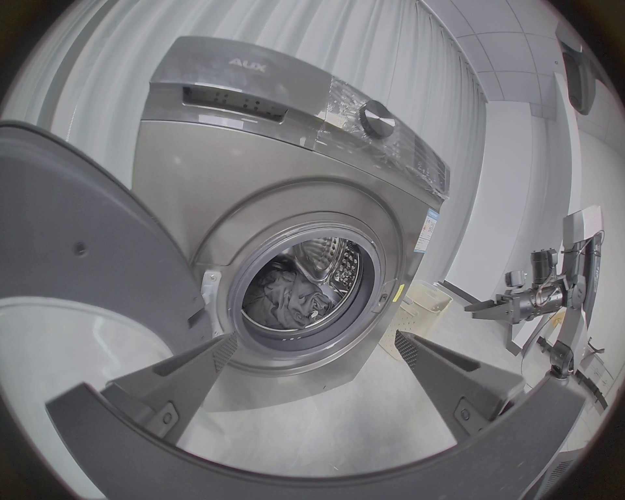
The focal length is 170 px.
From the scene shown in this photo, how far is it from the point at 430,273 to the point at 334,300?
179.5cm

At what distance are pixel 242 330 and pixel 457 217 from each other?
7.462 feet

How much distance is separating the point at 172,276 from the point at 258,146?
162 mm

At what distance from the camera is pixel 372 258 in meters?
0.32

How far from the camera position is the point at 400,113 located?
0.77 meters

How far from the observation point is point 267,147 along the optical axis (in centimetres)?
17.4

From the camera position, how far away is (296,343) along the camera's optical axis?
0.39m

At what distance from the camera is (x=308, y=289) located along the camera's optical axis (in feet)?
1.58

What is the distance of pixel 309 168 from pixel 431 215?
1.095 ft

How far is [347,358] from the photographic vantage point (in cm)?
45.8

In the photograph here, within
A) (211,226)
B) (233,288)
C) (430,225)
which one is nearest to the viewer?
(211,226)

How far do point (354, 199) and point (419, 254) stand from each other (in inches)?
10.48

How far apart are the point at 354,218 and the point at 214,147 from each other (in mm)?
225

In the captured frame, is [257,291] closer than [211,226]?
No

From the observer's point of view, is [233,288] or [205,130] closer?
[205,130]

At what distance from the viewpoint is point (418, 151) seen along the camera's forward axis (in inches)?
10.27

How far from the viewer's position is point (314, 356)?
1.274ft

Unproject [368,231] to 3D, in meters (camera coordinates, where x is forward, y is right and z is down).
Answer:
(0.297, 0.104, -0.032)

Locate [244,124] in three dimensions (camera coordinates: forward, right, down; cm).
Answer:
(15.3, -7.4, -14.0)

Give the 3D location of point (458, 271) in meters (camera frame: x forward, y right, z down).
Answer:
(1.828, 1.995, 0.298)

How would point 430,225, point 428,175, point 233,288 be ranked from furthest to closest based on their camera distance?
point 430,225
point 428,175
point 233,288

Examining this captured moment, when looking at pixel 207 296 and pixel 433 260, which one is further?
pixel 433 260

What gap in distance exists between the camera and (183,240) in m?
0.18
